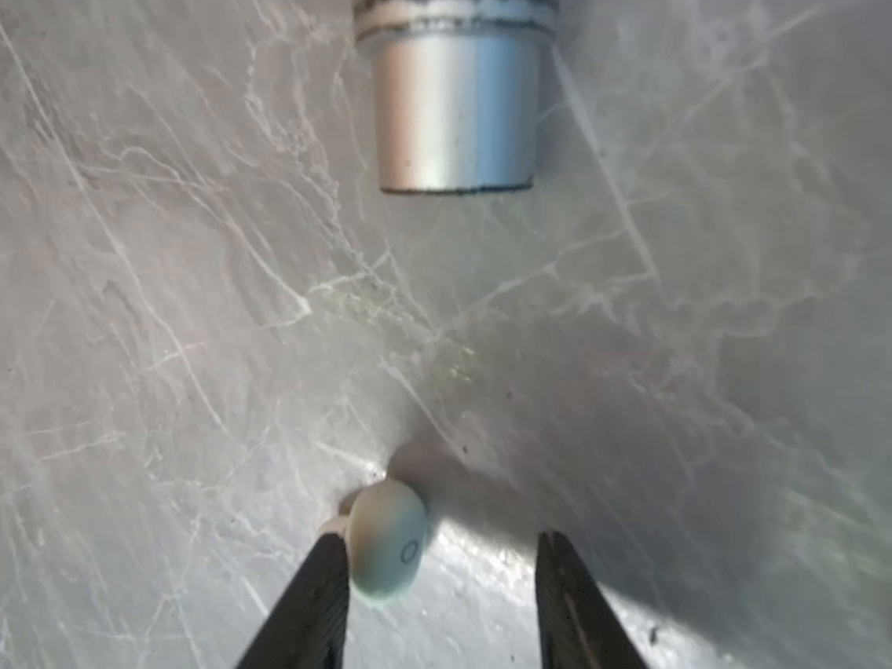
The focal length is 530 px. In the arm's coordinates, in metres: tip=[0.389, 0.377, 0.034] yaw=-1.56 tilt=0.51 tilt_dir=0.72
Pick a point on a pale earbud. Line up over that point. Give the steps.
Pale earbud: pixel (389, 549)
Going straight down, the gripper lands at: (458, 516)
Error right in the picture: about -0.011 m
Error up in the picture: about -0.002 m
Picture right, in the arm's axes = (cos(yaw), sin(yaw)) = (cos(-1.56), sin(-1.56)) = (0.011, -1.000)
Picture up, in the arm's axes = (-sin(yaw), cos(yaw)) = (1.000, 0.011)
Move = error right * picture right + error up * picture up = -0.011 * (0.011, -1.000) + (-0.002) * (1.000, 0.011) = (-0.002, 0.011) m
Target = tip + move = (0.389, 0.377) + (-0.002, 0.011) = (0.387, 0.388) m
Length of the move = sqrt((-0.002)^2 + 0.011^2) = 0.011 m
Already lined up (within 0.02 m)? 0.011 < 0.02, so yes
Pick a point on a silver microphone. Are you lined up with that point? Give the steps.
Silver microphone: pixel (455, 46)
Going straight down, the gripper lands at: (458, 516)
Error right in the picture: about 0.008 m
Error up in the picture: about 0.078 m
Picture right, in the arm's axes = (cos(yaw), sin(yaw)) = (cos(-1.56), sin(-1.56)) = (0.011, -1.000)
Picture up, in the arm's axes = (-sin(yaw), cos(yaw)) = (1.000, 0.011)
Move = error right * picture right + error up * picture up = 0.008 * (0.011, -1.000) + 0.078 * (1.000, 0.011) = (0.078, -0.007) m
Target = tip + move = (0.389, 0.377) + (0.078, -0.007) = (0.467, 0.370) m
Length of the move = sqrt(0.078^2 + (-0.007)^2) = 0.078 m
Lined up (within 0.02 m)? 0.078 >= 0.02, so no
